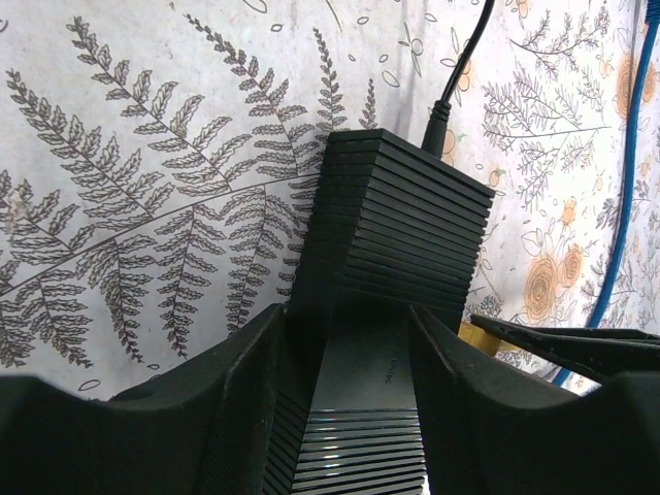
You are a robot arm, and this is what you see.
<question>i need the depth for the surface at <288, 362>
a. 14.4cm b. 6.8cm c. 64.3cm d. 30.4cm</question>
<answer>a.</answer>
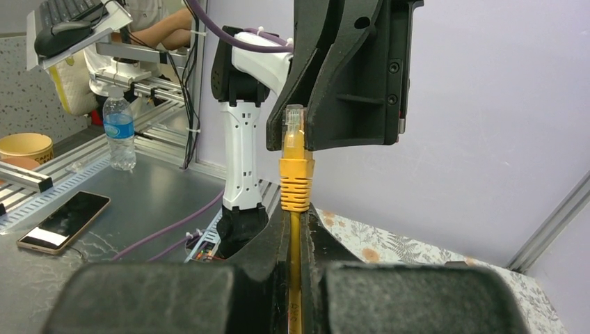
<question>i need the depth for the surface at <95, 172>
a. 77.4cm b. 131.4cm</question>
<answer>a.</answer>
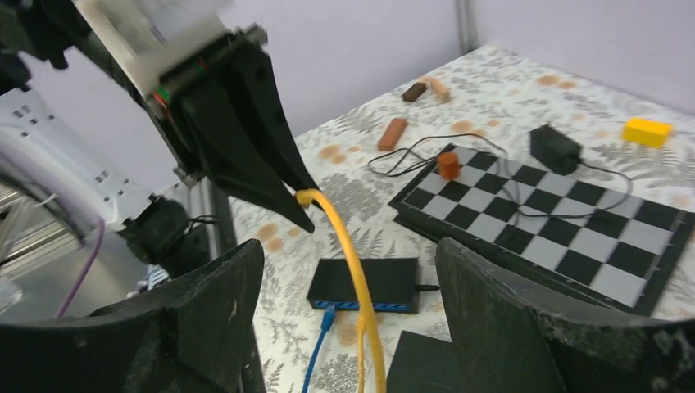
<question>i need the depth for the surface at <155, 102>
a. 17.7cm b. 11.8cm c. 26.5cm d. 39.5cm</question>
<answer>a.</answer>
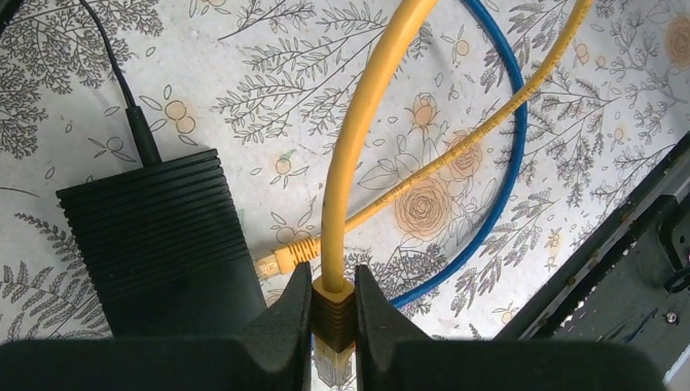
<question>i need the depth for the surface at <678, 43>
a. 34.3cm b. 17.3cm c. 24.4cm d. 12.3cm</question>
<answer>a.</answer>
